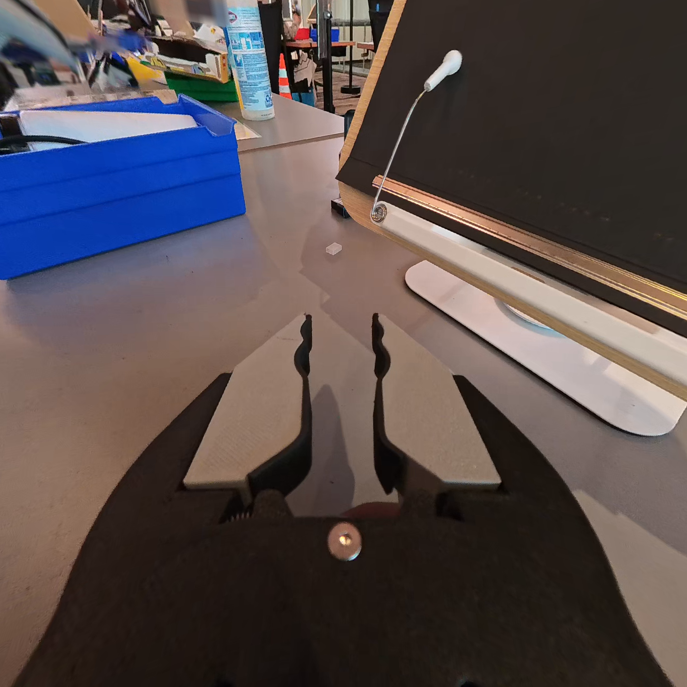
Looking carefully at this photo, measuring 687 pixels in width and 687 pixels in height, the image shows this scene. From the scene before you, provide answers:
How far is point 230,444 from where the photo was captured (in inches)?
2.79

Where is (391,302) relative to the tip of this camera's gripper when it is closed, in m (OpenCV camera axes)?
(0.046, -0.025, 0.120)

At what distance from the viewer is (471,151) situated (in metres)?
0.167

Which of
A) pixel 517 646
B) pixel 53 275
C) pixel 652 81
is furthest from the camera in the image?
pixel 53 275

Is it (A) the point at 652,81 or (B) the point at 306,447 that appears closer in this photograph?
(B) the point at 306,447

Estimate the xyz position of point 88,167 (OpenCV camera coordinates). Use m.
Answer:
(-0.238, -0.164, 0.269)

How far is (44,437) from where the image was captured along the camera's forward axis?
185 mm

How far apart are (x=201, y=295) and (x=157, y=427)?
0.137 meters

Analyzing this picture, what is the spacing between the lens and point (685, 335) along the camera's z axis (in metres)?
0.117

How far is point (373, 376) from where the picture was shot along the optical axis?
0.712 ft

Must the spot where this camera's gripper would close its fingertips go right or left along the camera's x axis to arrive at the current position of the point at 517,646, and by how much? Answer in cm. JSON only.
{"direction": "right", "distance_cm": 2.4}

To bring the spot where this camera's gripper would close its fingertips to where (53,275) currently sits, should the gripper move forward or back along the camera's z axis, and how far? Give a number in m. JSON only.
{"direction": "forward", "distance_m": 0.149}

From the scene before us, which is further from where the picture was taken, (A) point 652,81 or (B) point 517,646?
(A) point 652,81

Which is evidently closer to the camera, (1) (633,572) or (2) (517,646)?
(2) (517,646)

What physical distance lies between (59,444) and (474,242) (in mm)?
284

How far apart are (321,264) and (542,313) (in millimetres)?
225

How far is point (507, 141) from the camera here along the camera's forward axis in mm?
154

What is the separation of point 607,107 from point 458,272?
9.1 centimetres

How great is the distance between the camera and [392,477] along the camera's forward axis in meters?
0.073

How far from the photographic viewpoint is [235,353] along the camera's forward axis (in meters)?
0.232

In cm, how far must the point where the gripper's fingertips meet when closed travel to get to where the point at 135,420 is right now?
15.9

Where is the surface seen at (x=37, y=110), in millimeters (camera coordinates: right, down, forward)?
(-348, -265, 328)

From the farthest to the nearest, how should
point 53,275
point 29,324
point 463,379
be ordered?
1. point 53,275
2. point 29,324
3. point 463,379

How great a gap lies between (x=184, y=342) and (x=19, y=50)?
31.0 centimetres

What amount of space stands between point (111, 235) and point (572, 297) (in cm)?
41.8

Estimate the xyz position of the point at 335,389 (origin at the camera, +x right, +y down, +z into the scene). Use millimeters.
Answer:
(-6, 33, 209)

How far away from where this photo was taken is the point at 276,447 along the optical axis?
70 millimetres
